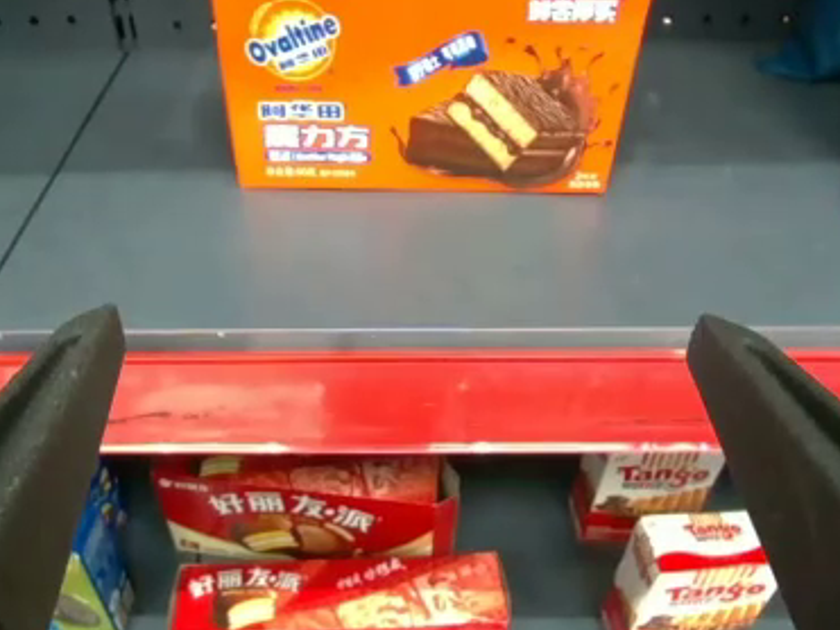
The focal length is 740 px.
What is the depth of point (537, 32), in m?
0.322
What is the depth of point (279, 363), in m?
0.278
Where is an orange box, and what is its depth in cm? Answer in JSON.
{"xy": [431, 62], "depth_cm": 33.4}
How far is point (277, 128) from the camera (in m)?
0.353
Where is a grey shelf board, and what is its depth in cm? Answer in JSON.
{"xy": [721, 232], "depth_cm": 32.8}
